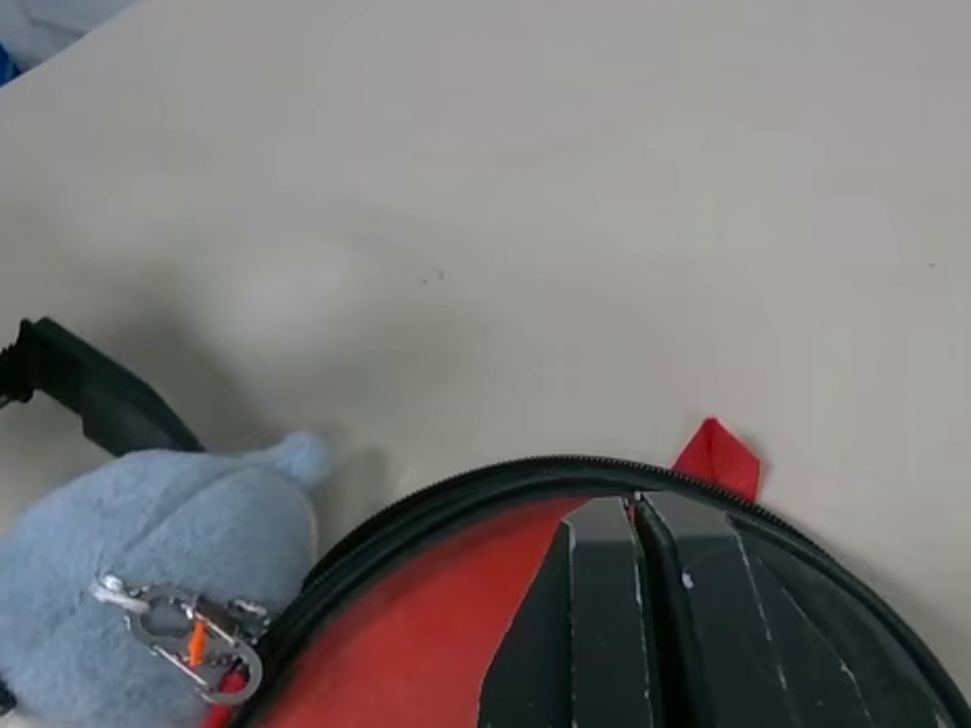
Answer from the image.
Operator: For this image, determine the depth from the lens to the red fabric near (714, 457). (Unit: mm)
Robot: Depth: 227 mm.
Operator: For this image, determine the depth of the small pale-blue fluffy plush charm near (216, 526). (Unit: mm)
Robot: Depth: 204 mm.
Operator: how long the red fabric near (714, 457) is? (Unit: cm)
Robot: It's about 2.2 cm long.
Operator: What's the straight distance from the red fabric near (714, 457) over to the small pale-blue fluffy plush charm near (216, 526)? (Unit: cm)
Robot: Estimated: 13.1 cm.
